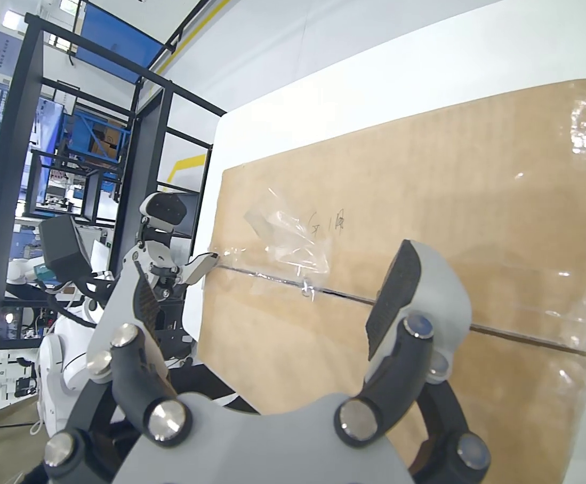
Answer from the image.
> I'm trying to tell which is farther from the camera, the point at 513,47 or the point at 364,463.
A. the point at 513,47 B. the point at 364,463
A. the point at 513,47
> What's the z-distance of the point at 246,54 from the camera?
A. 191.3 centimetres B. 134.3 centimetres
A. 191.3 centimetres
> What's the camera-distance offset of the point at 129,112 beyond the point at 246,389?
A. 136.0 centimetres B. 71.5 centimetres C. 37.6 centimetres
B. 71.5 centimetres
